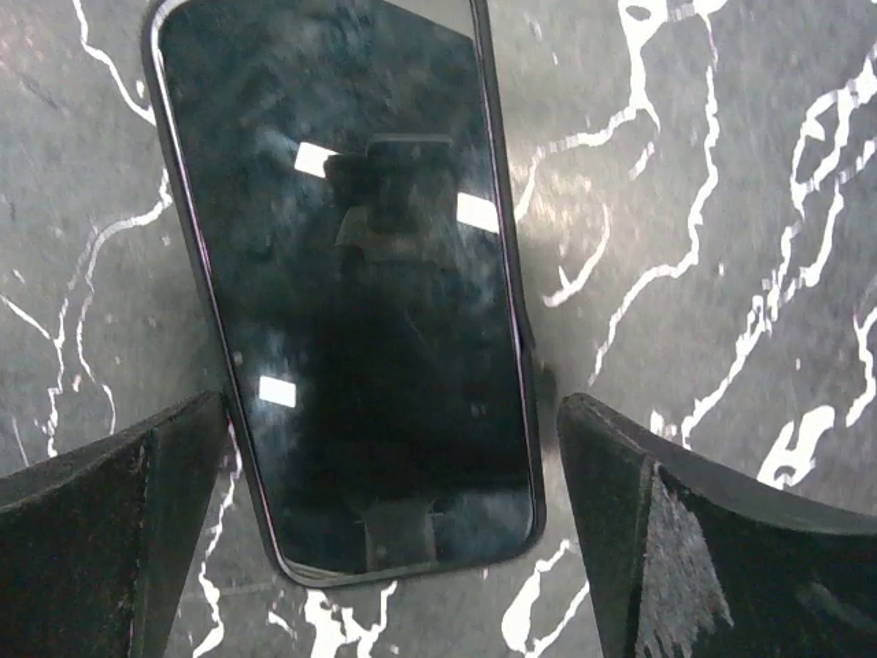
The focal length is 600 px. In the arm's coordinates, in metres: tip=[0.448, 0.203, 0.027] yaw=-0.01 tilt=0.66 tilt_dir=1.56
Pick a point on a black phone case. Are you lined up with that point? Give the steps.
Black phone case: pixel (155, 76)
Where the gripper would land if it went straight down: (389, 405)
Error right in the image ~ -0.049 m
Error up in the image ~ 0.077 m
Image right, in the arm's axes = (cos(yaw), sin(yaw)) = (cos(-0.01), sin(-0.01)) = (1.000, -0.010)
Image up, in the arm's axes = (-sin(yaw), cos(yaw)) = (0.010, 1.000)
Move = error right * image right + error up * image up = -0.049 * (1.000, -0.010) + 0.077 * (0.010, 1.000) = (-0.048, 0.077) m
Goal = tip + move = (0.448, 0.203) + (-0.048, 0.077) = (0.400, 0.280) m
Length of the move = sqrt((-0.048)**2 + 0.077**2) = 0.091 m
Lined up (within 0.02 m)? 0.091 >= 0.02, so no
